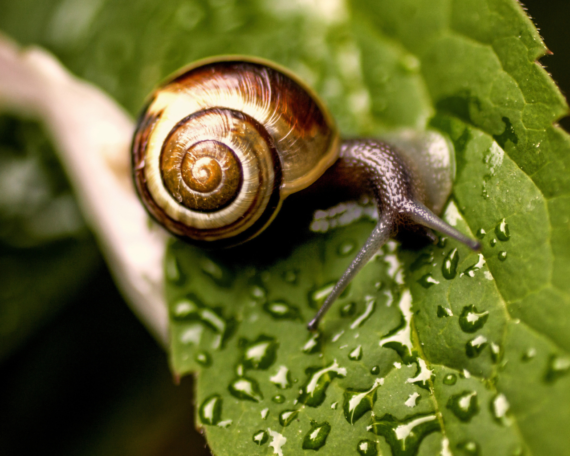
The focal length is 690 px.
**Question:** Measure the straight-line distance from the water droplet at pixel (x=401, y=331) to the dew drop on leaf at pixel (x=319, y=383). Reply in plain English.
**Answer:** Going straight from the water droplet at pixel (x=401, y=331) to the dew drop on leaf at pixel (x=319, y=383) covers 0.9 cm.

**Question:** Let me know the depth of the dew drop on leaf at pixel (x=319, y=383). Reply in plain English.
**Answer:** Along the camera's viewing axis, the dew drop on leaf at pixel (x=319, y=383) is 6.5 cm out.

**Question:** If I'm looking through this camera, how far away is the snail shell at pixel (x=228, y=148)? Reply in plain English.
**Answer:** The distance between the camera and the snail shell at pixel (x=228, y=148) comes out to 6.7 cm.

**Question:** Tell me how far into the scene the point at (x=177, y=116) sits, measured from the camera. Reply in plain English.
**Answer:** The point at (x=177, y=116) appears at a camera distance of 6.9 cm.

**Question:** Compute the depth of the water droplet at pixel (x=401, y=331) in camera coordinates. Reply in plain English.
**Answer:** From the lens, the water droplet at pixel (x=401, y=331) is about 6.4 cm away.

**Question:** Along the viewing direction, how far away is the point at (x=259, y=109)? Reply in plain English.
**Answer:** The distance from the camera to the point at (x=259, y=109) is 6.9 cm.

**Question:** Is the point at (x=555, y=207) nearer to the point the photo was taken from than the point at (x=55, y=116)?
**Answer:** yes

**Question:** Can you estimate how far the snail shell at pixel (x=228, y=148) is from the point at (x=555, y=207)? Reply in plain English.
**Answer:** The estimated distance from the snail shell at pixel (x=228, y=148) to the point at (x=555, y=207) is 3.0 cm.

